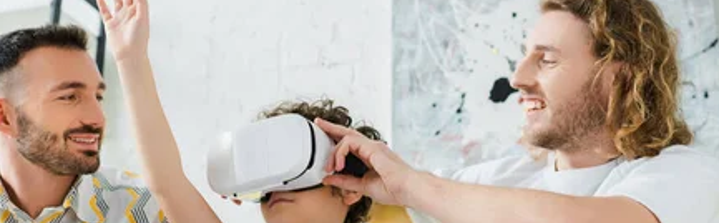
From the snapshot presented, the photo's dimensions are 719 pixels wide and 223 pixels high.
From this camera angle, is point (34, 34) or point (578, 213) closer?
point (578, 213)

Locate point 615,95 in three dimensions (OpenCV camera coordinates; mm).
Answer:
(376, -23, 1322)

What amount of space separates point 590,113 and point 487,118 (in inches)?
32.1

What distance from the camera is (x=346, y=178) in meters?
1.28

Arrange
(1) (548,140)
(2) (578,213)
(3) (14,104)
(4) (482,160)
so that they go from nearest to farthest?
1. (2) (578,213)
2. (1) (548,140)
3. (3) (14,104)
4. (4) (482,160)

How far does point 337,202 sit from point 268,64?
3.45 feet

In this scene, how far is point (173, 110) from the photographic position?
242 centimetres

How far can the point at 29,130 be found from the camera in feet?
5.51

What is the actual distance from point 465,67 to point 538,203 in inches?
45.4

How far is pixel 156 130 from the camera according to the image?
1.28 m

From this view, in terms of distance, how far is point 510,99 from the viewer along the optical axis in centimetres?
215

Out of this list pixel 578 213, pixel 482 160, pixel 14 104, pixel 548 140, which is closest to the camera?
pixel 578 213

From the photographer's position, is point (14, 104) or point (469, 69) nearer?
point (14, 104)

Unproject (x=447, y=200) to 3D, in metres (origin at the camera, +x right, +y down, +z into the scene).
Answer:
(0.11, 0.11, 1.13)

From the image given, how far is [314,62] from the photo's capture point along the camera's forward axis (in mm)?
2331

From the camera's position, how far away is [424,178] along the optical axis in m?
1.16

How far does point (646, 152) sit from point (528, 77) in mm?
201

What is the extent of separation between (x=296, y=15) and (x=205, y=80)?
0.99ft

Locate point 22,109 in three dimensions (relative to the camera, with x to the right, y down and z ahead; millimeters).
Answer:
(-641, -5, 1702)

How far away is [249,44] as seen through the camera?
2.42 meters

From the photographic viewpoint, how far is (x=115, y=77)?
2500 mm

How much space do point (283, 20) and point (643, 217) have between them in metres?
1.48
